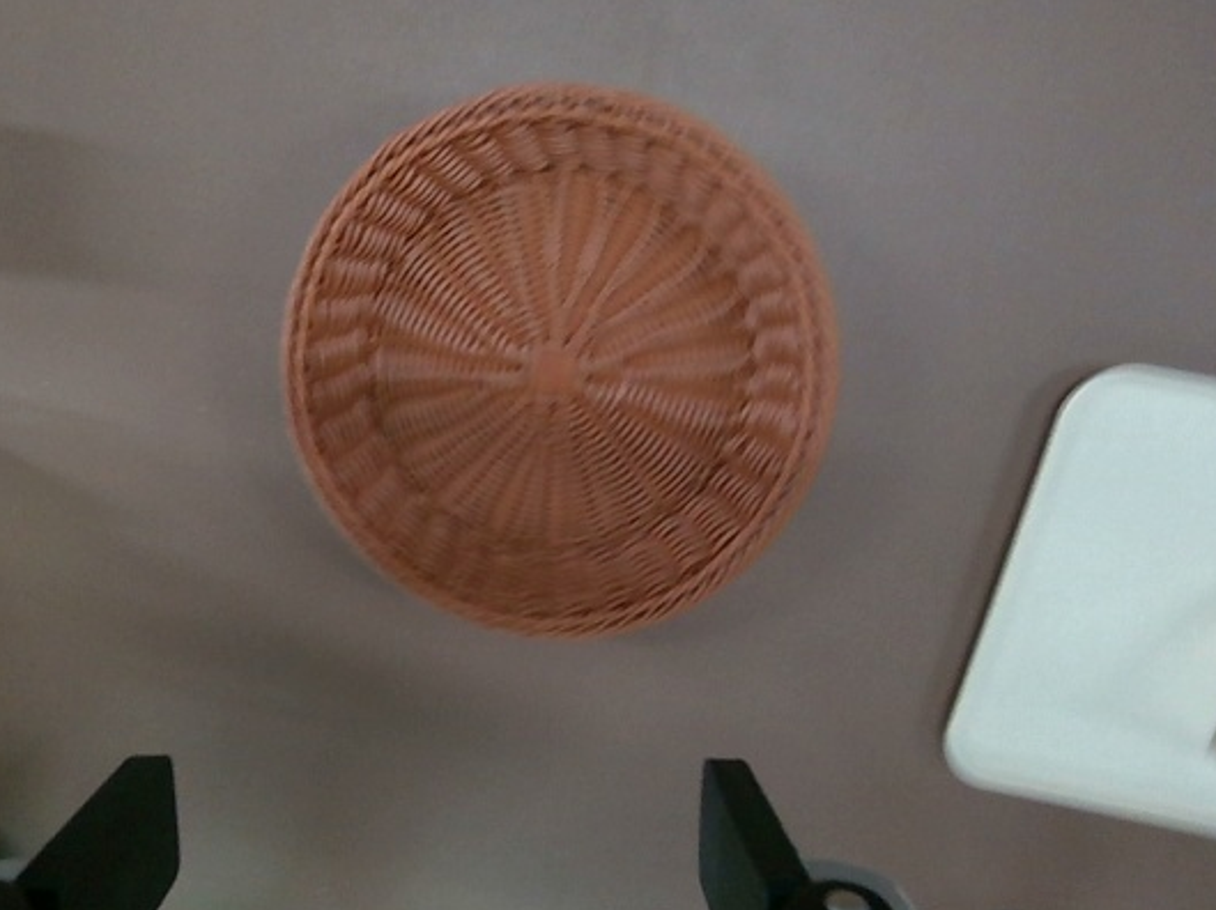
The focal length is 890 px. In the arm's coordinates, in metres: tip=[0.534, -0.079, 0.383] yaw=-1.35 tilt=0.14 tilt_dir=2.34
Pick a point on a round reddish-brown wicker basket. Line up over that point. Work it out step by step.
Round reddish-brown wicker basket: pixel (564, 341)
Going straight down, the gripper lands at: (563, 423)
Error right in the picture ≈ 0.001 m
Error up in the picture ≈ 0.048 m
Picture right, in the arm's axes = (cos(yaw), sin(yaw)) = (cos(-1.35), sin(-1.35)) = (0.219, -0.976)
Picture up, in the arm's axes = (-sin(yaw), cos(yaw)) = (0.976, 0.219)
Move = error right × picture right + error up × picture up = 0.001 × (0.219, -0.976) + 0.048 × (0.976, 0.219) = (0.047, 0.010) m
Goal = tip + move = (0.534, -0.079) + (0.047, 0.010) = (0.581, -0.069) m
Distance to move = √(0.047² + 0.010²) = 0.048 m
Already lined up (within 0.02 m)? 0.048 ≥ 0.02, so no
